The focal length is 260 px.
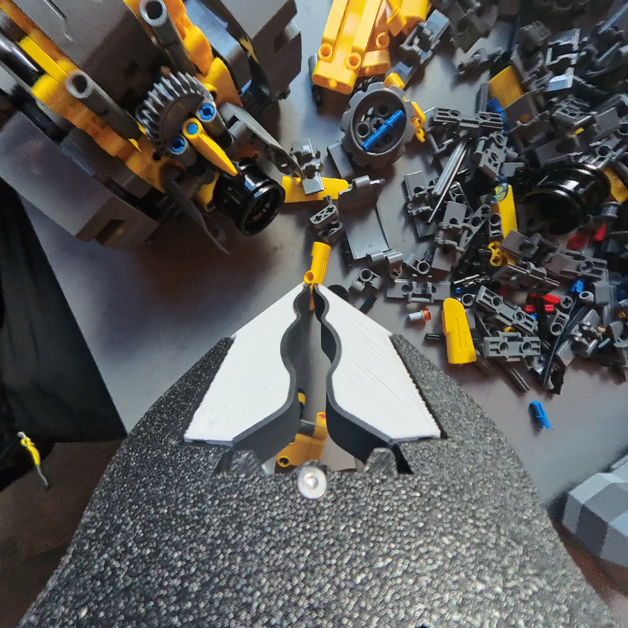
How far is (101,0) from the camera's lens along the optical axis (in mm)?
78

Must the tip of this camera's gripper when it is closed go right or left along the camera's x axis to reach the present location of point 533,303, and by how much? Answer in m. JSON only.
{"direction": "right", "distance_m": 0.131}

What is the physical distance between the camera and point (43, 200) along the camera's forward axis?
0.341ft

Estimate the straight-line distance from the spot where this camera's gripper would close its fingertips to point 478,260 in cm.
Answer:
9.8

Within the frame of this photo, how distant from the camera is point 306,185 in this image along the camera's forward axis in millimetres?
148

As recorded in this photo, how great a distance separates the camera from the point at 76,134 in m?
0.11

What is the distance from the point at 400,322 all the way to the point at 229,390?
118 mm

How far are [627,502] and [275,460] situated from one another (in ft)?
0.61

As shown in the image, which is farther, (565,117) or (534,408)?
(534,408)

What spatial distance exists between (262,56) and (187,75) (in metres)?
0.04

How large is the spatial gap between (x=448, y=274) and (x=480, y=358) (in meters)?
0.05

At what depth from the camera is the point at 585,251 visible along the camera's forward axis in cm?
15.8

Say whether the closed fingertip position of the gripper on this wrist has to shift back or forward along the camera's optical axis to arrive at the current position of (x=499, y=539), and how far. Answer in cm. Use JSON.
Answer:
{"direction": "back", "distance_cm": 10.8}

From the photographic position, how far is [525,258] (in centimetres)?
14.6

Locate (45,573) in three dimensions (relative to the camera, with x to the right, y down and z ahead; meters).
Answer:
(-0.907, 0.880, 0.892)

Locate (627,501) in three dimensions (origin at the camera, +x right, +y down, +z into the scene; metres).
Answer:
(0.160, 0.096, 0.135)

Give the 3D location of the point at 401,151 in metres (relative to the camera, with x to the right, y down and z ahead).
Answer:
(0.049, -0.090, 0.147)

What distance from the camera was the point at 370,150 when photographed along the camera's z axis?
14.7 cm

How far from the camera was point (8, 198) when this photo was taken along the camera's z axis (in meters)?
0.24

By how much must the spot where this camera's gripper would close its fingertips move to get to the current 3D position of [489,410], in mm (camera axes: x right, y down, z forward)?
(110, 74, 11)

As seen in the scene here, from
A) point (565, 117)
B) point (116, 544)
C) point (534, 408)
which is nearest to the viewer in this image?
point (116, 544)

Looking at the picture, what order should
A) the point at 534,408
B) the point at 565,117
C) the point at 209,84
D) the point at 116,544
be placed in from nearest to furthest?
the point at 116,544 → the point at 209,84 → the point at 565,117 → the point at 534,408

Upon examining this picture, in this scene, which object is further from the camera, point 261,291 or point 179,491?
point 261,291

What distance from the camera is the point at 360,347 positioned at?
0.301ft

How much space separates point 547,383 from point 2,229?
0.45 m

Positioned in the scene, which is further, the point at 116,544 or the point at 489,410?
the point at 489,410

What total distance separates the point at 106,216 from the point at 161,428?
0.10m
